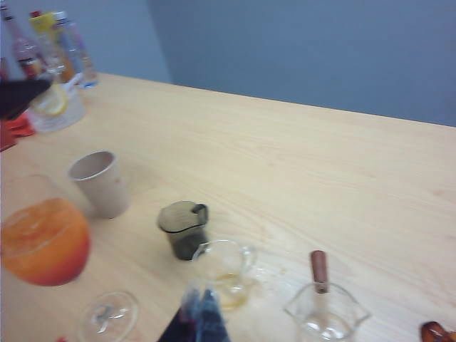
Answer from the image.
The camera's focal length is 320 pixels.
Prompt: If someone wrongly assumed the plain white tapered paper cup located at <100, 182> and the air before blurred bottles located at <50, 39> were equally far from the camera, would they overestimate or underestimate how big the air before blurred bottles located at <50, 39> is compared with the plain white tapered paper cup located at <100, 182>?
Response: underestimate

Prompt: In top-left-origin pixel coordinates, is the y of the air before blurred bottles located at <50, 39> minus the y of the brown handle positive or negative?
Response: negative

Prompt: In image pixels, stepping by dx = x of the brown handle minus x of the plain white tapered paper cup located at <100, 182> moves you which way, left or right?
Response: right

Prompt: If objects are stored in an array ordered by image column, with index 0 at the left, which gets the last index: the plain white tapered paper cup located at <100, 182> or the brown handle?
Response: the brown handle

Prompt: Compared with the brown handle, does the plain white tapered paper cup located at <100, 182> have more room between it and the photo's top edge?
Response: no

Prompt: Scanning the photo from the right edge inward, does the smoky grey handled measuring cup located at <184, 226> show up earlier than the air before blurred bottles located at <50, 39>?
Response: yes

